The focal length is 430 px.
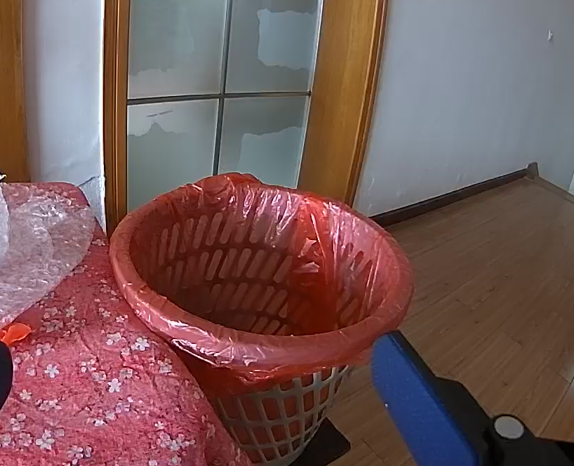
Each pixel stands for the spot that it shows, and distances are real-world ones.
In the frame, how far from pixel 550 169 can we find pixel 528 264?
2412 millimetres

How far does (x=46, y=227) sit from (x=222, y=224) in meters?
0.22

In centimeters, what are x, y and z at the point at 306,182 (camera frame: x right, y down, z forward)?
(8.9, -22.5, 193.1)

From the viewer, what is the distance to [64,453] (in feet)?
0.66

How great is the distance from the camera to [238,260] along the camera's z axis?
0.55 meters

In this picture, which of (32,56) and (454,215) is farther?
(454,215)

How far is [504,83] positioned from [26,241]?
2.79 metres

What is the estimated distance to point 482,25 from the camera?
1959 millimetres

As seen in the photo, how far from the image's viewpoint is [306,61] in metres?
1.71

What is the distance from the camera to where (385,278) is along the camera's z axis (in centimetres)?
43.3

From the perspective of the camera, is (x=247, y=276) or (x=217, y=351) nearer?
(x=217, y=351)

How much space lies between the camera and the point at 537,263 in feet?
6.98

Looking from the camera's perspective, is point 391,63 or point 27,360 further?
point 391,63

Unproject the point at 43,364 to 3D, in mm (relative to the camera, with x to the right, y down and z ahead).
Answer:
(-159, 92, 249)

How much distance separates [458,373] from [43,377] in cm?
138.0

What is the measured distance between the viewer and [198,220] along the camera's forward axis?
0.50 m

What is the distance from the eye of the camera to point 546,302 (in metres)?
1.81
